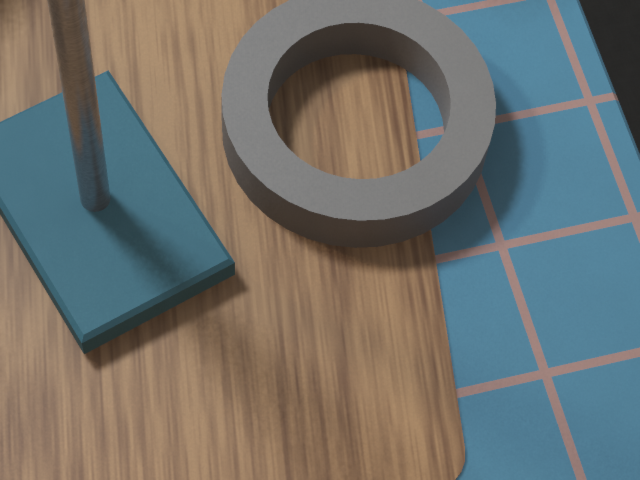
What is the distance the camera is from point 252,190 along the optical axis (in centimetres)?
68.0

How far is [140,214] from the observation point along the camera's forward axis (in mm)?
667

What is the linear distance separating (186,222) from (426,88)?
0.128m

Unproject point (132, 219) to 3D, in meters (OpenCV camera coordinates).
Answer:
(-0.075, -0.008, 0.666)

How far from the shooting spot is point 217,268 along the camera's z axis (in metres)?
0.659

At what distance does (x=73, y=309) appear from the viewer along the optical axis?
646mm

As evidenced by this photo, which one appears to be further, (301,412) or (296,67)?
(296,67)

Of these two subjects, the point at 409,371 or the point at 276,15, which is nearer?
the point at 409,371

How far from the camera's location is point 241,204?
0.688m

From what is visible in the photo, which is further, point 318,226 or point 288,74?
point 288,74

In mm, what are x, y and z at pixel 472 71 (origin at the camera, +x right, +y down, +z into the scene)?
(64, -71, 695)

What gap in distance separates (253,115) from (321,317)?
88 mm

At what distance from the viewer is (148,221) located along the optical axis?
665 millimetres

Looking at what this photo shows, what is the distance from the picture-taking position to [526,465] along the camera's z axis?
2.110 feet

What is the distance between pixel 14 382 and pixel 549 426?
210 mm

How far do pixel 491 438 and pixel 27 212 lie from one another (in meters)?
0.205

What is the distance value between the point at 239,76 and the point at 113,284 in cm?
10.4

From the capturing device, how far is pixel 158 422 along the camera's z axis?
643mm

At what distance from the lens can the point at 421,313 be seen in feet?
2.196

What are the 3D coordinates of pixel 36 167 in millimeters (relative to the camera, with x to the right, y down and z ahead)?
(-115, -29, 674)

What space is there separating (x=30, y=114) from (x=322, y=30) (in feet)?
0.418
